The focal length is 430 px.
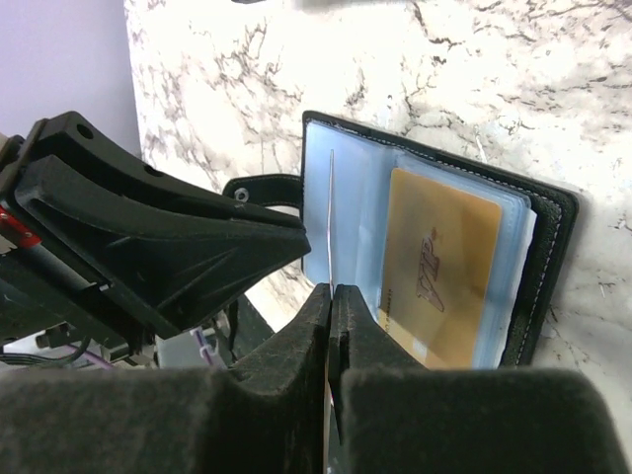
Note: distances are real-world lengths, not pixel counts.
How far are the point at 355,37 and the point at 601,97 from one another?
0.384ft

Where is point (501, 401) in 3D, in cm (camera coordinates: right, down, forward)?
(1.4, 1.2, 3.1)

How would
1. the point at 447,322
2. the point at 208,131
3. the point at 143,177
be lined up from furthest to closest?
the point at 208,131 > the point at 143,177 > the point at 447,322

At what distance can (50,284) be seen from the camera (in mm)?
176

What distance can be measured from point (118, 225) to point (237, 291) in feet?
0.226

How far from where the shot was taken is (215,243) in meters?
0.205

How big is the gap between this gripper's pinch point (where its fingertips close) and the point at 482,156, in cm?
7.2

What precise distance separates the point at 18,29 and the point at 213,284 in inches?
20.72

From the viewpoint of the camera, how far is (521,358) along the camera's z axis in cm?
14.4

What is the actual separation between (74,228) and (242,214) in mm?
73

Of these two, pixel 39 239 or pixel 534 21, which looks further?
pixel 39 239

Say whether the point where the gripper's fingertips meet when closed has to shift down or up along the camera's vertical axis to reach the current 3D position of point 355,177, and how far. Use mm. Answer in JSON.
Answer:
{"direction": "up", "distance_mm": 48}

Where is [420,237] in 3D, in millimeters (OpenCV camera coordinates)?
(42, 0, 169)

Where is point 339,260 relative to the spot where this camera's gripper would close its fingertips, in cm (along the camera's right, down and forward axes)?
(0.5, -0.7, 7.9)

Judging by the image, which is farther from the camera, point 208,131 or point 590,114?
point 208,131

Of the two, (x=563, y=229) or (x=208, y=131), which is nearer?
(x=563, y=229)

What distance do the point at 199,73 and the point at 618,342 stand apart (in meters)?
0.364

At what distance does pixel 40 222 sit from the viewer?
166 millimetres

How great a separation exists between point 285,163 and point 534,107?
0.569 feet

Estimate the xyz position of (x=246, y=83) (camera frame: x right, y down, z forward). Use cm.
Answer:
(-4.8, -10.7, 30.4)

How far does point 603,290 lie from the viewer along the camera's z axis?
0.122 meters

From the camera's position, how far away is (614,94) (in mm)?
110

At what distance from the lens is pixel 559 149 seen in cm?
12.6

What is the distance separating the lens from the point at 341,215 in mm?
219

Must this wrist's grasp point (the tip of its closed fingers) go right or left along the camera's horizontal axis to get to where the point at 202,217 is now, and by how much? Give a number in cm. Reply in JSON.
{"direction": "left", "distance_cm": 5.9}

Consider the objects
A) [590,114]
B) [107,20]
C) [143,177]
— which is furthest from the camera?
[107,20]

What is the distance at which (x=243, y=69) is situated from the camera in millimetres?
304
